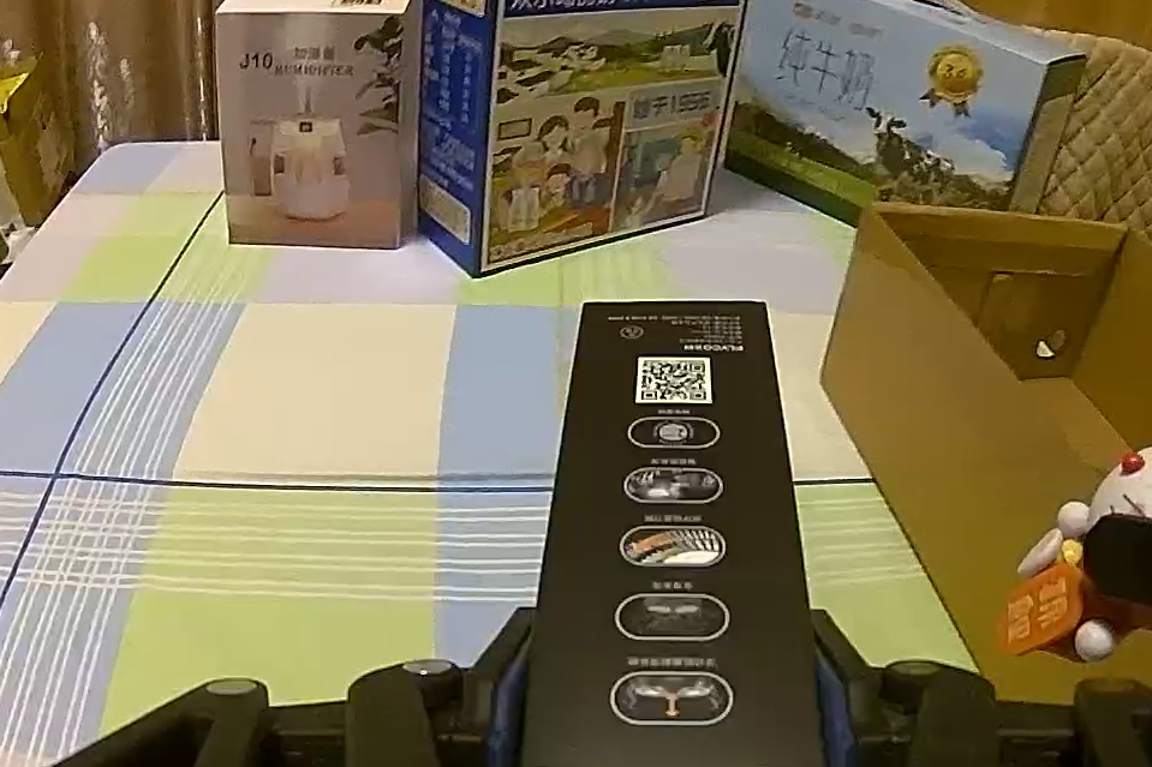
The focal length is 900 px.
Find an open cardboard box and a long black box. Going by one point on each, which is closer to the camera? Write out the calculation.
Open cardboard box: pixel (1001, 419), depth ≈ 37.5 cm
Long black box: pixel (682, 539), depth ≈ 14.6 cm
Compare the depths: 14.6 < 37.5
Closer to the camera: long black box
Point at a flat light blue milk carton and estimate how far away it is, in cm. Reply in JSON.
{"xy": [903, 88], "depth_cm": 68.5}
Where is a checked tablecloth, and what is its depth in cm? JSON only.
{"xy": [218, 419], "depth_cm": 46.0}
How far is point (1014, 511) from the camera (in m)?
0.37
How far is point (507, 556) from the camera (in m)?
0.42
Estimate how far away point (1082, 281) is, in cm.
56.6
